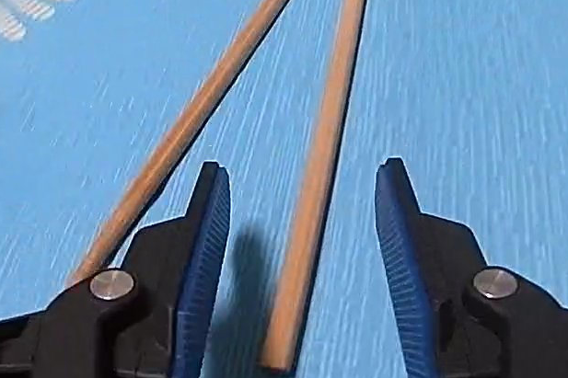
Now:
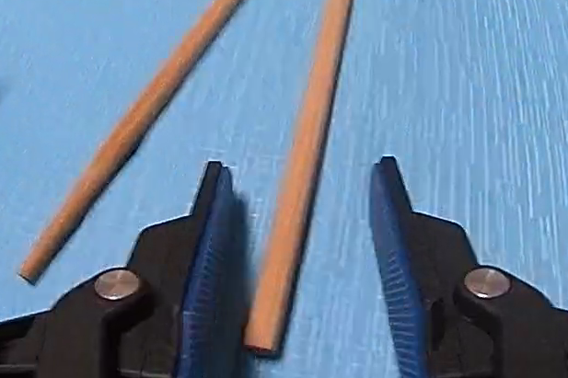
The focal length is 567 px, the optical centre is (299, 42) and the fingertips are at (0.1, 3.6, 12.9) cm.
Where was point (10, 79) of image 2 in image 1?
[39, 123]
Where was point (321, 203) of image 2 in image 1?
[330, 233]
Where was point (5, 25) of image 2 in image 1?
[31, 72]
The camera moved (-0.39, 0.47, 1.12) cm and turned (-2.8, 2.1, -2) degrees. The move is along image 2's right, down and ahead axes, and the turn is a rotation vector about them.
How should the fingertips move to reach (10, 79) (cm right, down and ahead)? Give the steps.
In image 1: (39, 123)
Lens distortion: too large to triangulate
Depth by eye ≈ 17.4 cm
Right of the camera ≈ -9.8 cm
Down from the camera ≈ 1.3 cm
From the fingertips = (right, down, depth) - fingertips = (-9.8, 1.3, 17.4) - (0.1, 3.6, 12.9) = (-9.9, -2.3, 4.5) cm
If I closed now, would that point be between the fingertips? no
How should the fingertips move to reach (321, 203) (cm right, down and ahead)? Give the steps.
In image 1: (330, 233)
Lens distortion: small
Corrected for the turn = (330, 233) rotated by (2.8, -2.1, 2) degrees = (303, 203)
Shift in x = 303 - 321 = -18 px
Pixels from centre = 303 - 299 = 4 px
Depth = (focal length · move right - pixels from centre · move ahead) / shift = (567 · (-0.39) - 4 · 1.12) / (-18) = (-221.13 - 4.48) / (-18) = -225.61 / (-18) = 12.5 cm
Right of the camera ≈ 0.5 cm
Down from the camera ≈ 3.7 cm
From the fingertips = (right, down, depth) - fingertips = (0.5, 3.7, 12.5) - (0.1, 3.6, 12.9) = (0.4, 0.1, -0.4) cm
If I closed now, would that point be between the fingertips? yes
